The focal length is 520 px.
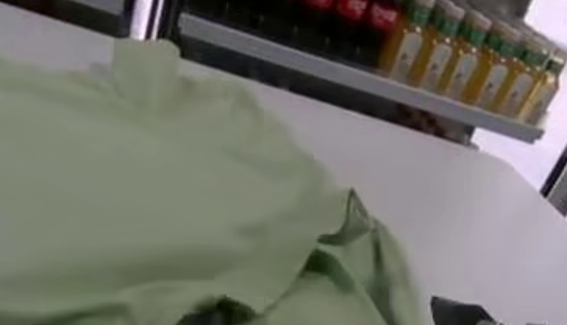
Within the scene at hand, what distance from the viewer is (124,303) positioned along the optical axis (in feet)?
0.716

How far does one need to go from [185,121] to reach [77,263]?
20.0cm

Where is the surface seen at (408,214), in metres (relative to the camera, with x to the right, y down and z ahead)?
(0.101, 0.042, 0.408)

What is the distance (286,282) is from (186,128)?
0.599 ft

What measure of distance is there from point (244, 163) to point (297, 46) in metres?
0.748

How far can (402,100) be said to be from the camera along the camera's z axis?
114.7 centimetres

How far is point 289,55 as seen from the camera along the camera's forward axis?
1.084 meters

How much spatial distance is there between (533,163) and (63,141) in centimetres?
189.2

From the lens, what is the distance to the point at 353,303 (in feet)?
0.893

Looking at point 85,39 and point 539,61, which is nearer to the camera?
point 85,39

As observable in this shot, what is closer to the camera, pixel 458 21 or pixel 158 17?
pixel 158 17

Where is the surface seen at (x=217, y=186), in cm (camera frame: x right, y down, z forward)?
(-4.3, 1.7, 34.6)

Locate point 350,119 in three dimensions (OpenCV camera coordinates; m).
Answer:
(0.076, -0.047, 0.579)

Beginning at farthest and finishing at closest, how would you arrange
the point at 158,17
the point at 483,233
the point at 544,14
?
the point at 544,14, the point at 158,17, the point at 483,233

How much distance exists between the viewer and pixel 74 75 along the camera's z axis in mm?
428

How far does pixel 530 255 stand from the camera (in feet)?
1.373

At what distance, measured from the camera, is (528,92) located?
119.3 cm

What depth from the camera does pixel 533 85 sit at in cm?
118.3

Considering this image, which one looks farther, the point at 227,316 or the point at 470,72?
the point at 470,72

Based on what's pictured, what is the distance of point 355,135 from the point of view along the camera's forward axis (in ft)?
1.760

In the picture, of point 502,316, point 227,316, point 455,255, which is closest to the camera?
point 227,316

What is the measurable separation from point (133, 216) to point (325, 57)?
87.4 cm

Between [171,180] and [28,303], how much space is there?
0.441 ft
